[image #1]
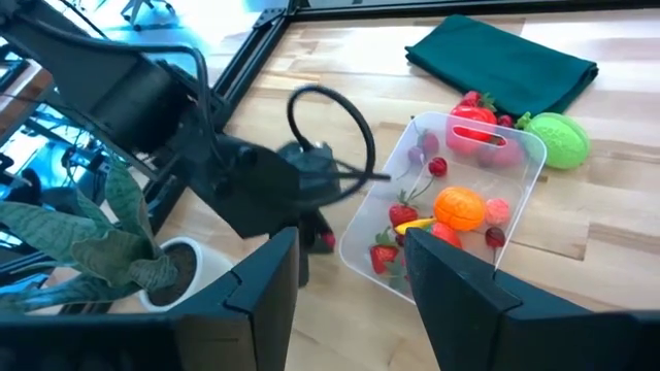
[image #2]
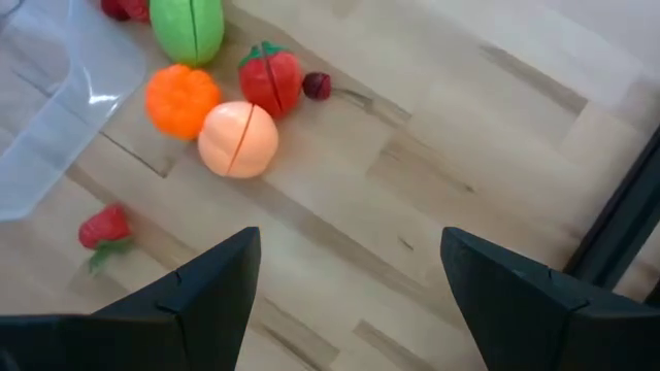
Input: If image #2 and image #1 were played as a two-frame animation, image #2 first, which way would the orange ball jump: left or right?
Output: right
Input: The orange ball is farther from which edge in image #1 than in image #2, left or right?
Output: left
